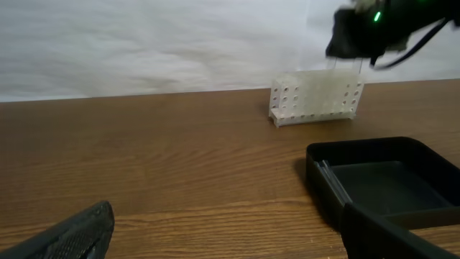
Operator: The white perforated plastic rack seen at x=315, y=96, left of the hand or right of it?
Robot: right
Operator: How far is the white perforated plastic rack in front of your fingers, counting only the gripper's forward direction? Answer in inches.
Robot: 15.2
